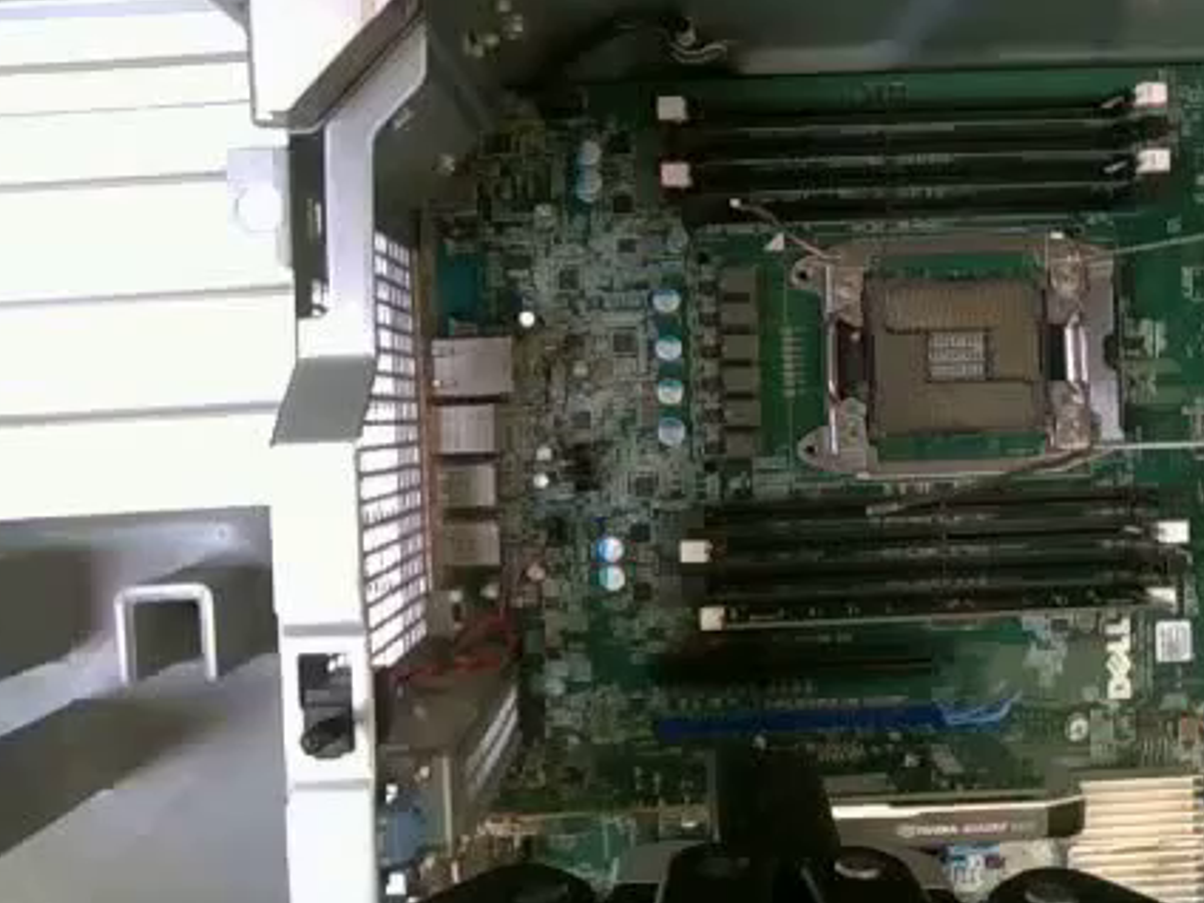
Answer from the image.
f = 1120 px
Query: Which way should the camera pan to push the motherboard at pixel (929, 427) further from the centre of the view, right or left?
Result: left
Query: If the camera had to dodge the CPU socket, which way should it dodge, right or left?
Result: left
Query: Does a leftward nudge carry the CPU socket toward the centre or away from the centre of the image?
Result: toward the centre
